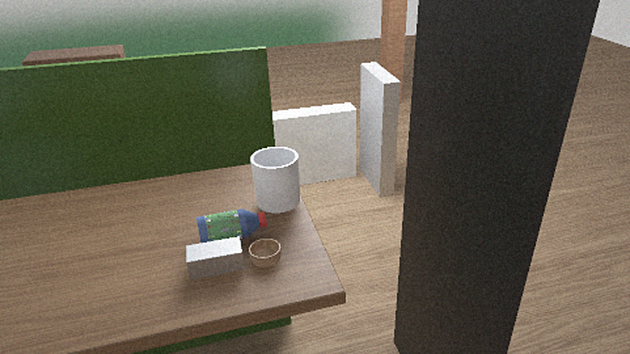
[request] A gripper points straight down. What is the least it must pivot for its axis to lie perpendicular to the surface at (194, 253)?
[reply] 1 deg
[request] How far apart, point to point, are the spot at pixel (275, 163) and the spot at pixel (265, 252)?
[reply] 0.238 metres
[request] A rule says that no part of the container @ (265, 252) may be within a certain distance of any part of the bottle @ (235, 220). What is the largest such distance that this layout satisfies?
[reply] 0.030 metres
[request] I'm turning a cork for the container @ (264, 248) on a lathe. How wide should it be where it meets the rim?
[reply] 0.053 metres
